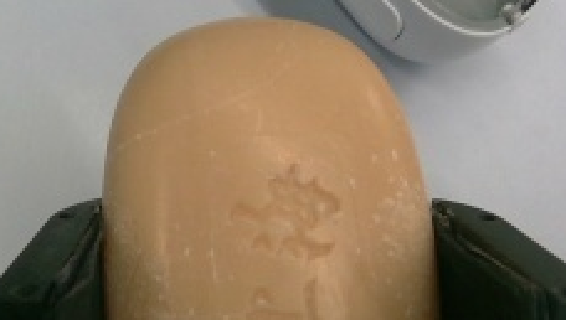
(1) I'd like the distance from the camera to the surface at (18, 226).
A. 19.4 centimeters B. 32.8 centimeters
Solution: A
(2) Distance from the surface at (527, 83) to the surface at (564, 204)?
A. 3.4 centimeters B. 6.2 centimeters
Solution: B
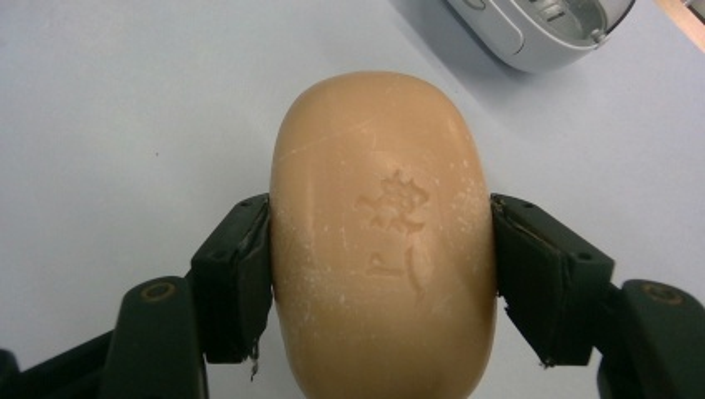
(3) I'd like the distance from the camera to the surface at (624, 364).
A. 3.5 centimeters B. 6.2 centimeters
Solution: B
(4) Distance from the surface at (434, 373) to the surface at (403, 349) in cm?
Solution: 0.9 centimeters
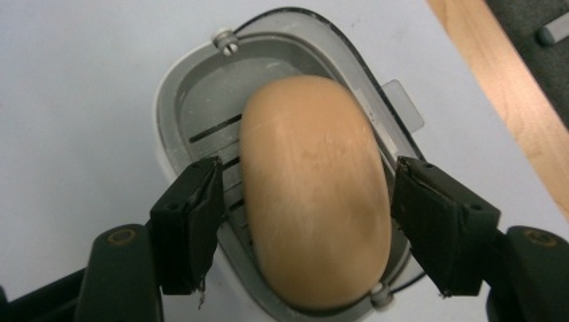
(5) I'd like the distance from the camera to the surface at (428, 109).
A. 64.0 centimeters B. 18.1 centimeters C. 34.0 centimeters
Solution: B
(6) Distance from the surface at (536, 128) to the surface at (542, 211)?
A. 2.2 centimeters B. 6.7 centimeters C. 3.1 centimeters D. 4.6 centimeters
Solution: B
